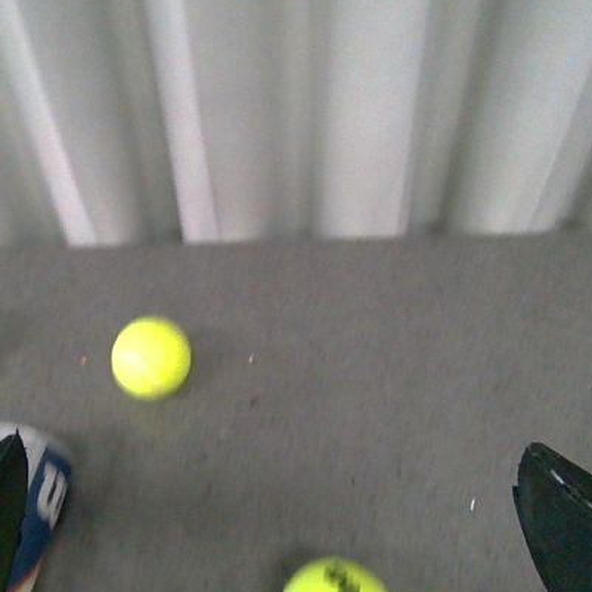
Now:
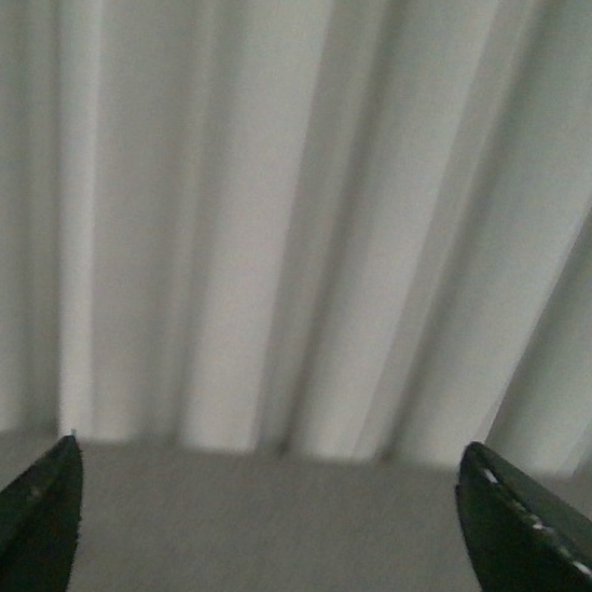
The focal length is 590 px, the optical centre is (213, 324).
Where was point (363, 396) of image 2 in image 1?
[548, 146]
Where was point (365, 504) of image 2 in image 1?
[550, 280]
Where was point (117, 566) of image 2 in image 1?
[262, 366]
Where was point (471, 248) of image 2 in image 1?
out of view
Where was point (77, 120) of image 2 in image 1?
out of view
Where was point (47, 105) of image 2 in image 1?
out of view
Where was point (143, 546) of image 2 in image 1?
[289, 345]
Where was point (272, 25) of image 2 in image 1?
out of view
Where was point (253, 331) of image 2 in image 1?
[397, 77]
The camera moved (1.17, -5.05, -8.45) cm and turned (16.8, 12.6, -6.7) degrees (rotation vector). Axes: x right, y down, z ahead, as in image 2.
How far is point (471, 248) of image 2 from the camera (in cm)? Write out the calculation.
In image 1: out of view, so can't triangulate
Depth by eye ≈ 65.0 cm
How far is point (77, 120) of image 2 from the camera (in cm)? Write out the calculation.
In image 1: out of view, so can't triangulate
Depth by eye ≈ 54.2 cm
